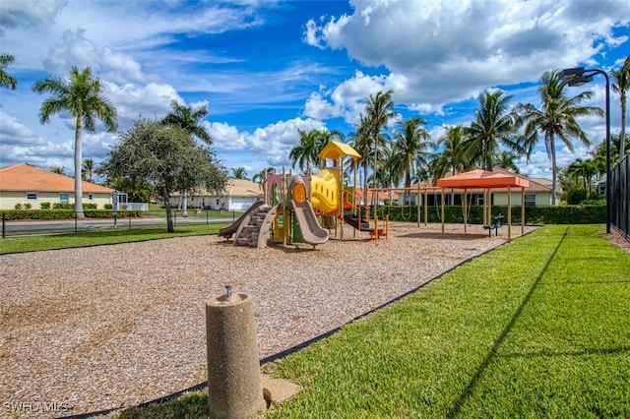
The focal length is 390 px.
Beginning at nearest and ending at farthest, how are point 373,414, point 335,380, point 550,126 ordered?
1. point 373,414
2. point 335,380
3. point 550,126

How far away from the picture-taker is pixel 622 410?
2.61 meters

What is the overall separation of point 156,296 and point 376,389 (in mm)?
4577

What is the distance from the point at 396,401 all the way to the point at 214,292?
4482mm

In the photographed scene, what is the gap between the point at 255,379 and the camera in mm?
2746

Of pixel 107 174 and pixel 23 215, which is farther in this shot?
pixel 23 215

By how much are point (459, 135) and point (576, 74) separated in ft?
83.7

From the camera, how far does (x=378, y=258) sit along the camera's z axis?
10.5m

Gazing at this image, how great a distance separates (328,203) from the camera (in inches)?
547

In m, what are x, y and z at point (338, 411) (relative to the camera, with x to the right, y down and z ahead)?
(0.16, 1.40, 2.71)

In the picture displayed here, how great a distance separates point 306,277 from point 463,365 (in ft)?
15.6

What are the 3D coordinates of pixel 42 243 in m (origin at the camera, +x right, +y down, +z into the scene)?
(-9.52, 1.19, 13.72)

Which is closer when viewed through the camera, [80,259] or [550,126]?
[80,259]

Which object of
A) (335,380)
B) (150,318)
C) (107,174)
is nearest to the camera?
(335,380)

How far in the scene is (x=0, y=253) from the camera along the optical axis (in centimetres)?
1100

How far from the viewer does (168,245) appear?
12.9 metres

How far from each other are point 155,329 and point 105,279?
360 centimetres

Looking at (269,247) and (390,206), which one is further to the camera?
(390,206)

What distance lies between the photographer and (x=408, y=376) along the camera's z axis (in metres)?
3.21

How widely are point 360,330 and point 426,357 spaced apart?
958 mm

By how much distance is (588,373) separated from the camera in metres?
3.13

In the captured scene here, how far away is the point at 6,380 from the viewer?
11.6 feet

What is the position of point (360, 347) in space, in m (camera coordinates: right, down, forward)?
(0.45, 1.36, 3.85)
